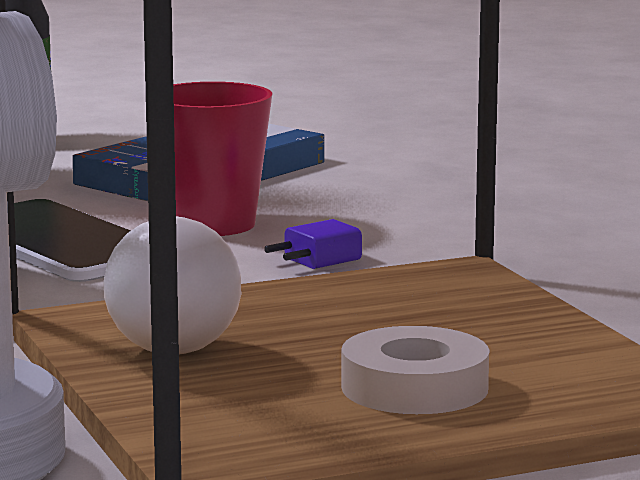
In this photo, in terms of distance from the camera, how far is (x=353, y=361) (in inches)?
35.86

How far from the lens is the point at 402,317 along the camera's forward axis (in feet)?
3.39

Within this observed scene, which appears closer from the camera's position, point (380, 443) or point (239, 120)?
point (380, 443)

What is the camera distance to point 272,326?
1019 millimetres

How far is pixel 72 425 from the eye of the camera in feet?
3.02

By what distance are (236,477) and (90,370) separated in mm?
150

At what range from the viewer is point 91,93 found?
5.354ft

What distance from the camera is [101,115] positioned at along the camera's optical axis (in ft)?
5.09

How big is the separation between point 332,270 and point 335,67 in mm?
603

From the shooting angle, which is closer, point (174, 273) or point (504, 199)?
point (174, 273)

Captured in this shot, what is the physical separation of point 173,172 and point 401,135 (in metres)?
0.73

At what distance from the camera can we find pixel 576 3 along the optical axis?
2062 mm

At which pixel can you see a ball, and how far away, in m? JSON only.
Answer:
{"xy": [196, 281], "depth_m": 0.943}

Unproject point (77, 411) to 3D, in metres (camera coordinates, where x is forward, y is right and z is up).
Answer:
(0.929, -0.112, -0.079)

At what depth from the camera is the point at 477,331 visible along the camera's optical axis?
101.1cm

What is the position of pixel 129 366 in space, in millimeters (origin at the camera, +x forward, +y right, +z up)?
(961, -91, -60)

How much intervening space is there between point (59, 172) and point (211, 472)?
0.58m

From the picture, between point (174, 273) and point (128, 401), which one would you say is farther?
point (128, 401)

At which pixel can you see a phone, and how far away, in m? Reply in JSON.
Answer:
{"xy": [64, 239], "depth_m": 1.189}
